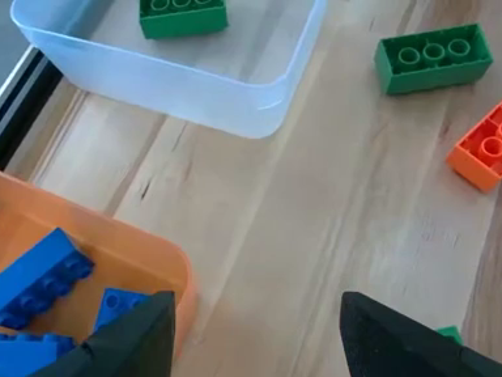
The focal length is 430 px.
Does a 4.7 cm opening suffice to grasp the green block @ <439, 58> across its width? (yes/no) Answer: Yes.
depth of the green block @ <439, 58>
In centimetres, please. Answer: 27 cm from the camera.
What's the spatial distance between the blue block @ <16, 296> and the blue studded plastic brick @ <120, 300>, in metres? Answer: About 0.06 m, straight-line.
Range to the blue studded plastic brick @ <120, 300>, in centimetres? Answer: That's 24 cm.
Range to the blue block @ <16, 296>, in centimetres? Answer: The blue block @ <16, 296> sits about 24 cm away.
